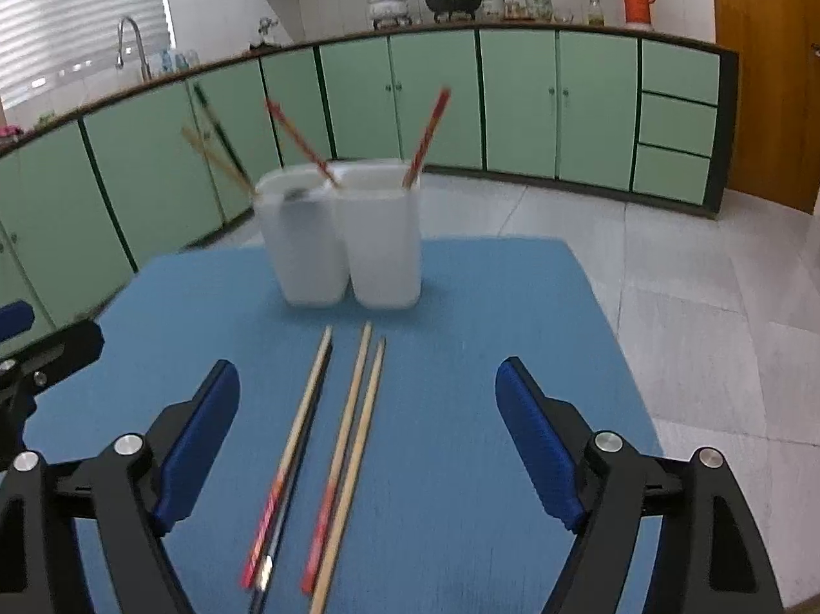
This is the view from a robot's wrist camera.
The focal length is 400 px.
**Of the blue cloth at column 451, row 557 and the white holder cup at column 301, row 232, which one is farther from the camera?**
white holder cup

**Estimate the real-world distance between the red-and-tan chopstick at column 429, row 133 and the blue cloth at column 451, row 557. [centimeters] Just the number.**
27.3

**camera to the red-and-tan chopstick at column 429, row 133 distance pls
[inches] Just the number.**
10.5

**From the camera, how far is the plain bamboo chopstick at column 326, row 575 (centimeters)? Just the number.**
16.7

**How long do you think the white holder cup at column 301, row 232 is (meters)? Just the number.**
0.140

